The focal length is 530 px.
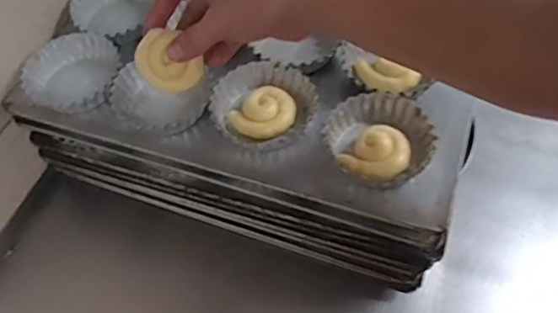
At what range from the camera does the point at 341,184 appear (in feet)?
1.59

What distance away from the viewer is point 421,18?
1.161 ft

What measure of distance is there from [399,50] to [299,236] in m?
0.25

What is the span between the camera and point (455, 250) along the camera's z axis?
23.88 inches

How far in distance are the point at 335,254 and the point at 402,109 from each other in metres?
0.17

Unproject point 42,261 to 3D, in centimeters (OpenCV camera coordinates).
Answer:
(-27.8, 12.3, 62.7)

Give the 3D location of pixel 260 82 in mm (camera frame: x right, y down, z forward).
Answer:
(-18, -76, 541)

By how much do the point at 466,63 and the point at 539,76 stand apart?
4.5cm

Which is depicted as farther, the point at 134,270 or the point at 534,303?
the point at 134,270

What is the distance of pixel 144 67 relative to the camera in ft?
1.52

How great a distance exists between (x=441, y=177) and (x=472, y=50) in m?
0.16

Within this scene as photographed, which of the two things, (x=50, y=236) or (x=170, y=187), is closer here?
(x=170, y=187)

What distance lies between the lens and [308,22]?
39.1 cm

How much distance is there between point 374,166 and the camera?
1.540 feet

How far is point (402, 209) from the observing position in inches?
18.07

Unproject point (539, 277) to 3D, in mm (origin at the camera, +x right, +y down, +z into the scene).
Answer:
(287, 133, 589)

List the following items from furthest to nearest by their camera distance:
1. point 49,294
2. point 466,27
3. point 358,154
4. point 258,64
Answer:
1. point 49,294
2. point 258,64
3. point 358,154
4. point 466,27

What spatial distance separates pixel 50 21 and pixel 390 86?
0.38m

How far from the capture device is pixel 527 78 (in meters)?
0.33

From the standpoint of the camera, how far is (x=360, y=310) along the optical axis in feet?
1.86

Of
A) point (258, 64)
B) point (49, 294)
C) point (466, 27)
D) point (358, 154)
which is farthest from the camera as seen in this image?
point (49, 294)

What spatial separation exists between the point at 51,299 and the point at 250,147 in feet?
1.02

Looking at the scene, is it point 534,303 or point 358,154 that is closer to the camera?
point 358,154
